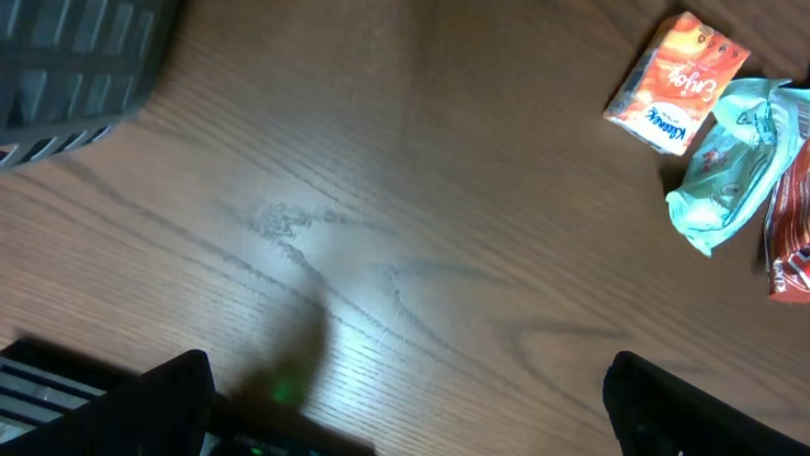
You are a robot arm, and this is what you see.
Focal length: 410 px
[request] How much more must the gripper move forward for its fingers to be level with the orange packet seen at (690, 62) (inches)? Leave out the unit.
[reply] 8.0
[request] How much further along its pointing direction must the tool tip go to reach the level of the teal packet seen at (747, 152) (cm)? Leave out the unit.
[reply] 19.4
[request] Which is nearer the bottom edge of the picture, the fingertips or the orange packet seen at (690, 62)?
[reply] the fingertips
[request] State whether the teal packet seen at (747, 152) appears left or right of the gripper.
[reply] right
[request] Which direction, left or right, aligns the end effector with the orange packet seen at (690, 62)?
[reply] right
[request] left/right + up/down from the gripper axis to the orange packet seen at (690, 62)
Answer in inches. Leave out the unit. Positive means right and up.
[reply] [6.9, 2.1]
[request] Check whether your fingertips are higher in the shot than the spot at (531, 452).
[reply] yes
